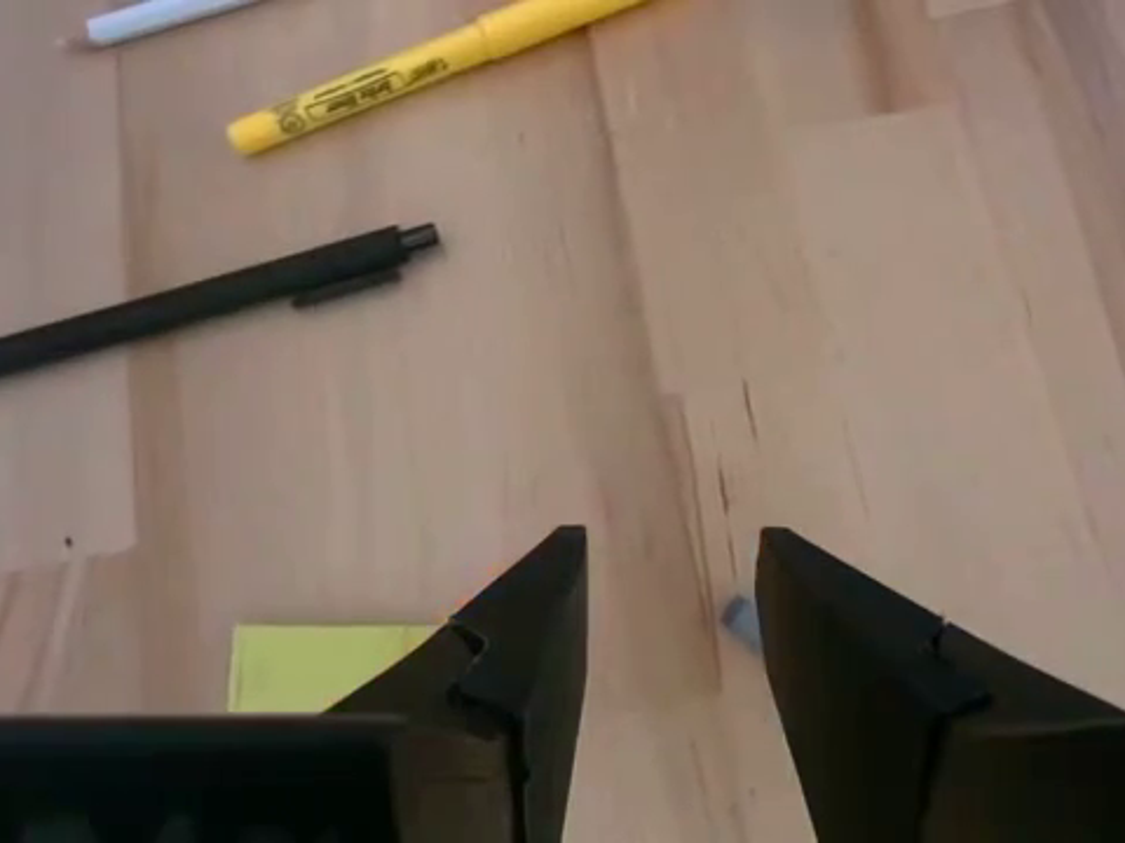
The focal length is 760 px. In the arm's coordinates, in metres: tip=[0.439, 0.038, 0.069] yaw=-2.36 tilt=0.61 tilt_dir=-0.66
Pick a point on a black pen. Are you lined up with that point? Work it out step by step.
Black pen: pixel (350, 265)
Spot straight below the gripper: (681, 583)
Gap right in the image ≈ -0.083 m
Gap up in the image ≈ 0.080 m
Image right, in the arm's axes = (cos(yaw), sin(yaw)) = (cos(-2.36), sin(-2.36)) = (-0.710, -0.704)
Image up, in the arm's axes = (-sin(yaw), cos(yaw)) = (0.704, -0.710)
Move = gap right · image right + gap up · image up = -0.083 · (-0.710, -0.704) + 0.080 · (0.704, -0.710) = (0.115, 0.002) m
Goal = tip + move = (0.439, 0.038) + (0.115, 0.002) = (0.554, 0.040) m
Distance to move = √(0.115² + 0.002²) = 0.115 m
Lined up (within 0.02 m)? 0.115 ≥ 0.02, so no
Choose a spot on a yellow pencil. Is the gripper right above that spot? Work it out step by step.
Yellow pencil: pixel (486, 38)
Spot straight below the gripper: (681, 583)
Gap right in the image ≈ -0.049 m
Gap up in the image ≈ 0.145 m
Image right, in the arm's axes = (cos(yaw), sin(yaw)) = (cos(-2.36), sin(-2.36)) = (-0.710, -0.704)
Image up, in the arm's axes = (-sin(yaw), cos(yaw)) = (0.704, -0.710)
Move = gap right · image right + gap up · image up = -0.049 · (-0.710, -0.704) + 0.145 · (0.704, -0.710) = (0.137, -0.068) m
Goal = tip + move = (0.439, 0.038) + (0.137, -0.068) = (0.576, -0.030) m
Distance to move = √(0.137² + (-0.068)²) = 0.153 m
Lined up (within 0.02 m)? 0.153 ≥ 0.02, so no
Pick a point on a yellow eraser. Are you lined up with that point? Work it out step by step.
Yellow eraser: pixel (298, 666)
Spot straight below the gripper: (681, 583)
Gap right in the image ≈ -0.090 m
Gap up in the image ≈ -0.019 m
Image right, in the arm's axes = (cos(yaw), sin(yaw)) = (cos(-2.36), sin(-2.36)) = (-0.710, -0.704)
Image up, in the arm's axes = (-sin(yaw), cos(yaw)) = (0.704, -0.710)
Move = gap right · image right + gap up · image up = -0.090 · (-0.710, -0.704) + (-0.019) · (0.704, -0.710) = (0.051, 0.077) m
Goal = tip + move = (0.439, 0.038) + (0.051, 0.077) = (0.490, 0.115) m
Distance to move = √(0.051² + 0.077²) = 0.092 m
Lined up (within 0.02 m)? 0.092 ≥ 0.02, so no
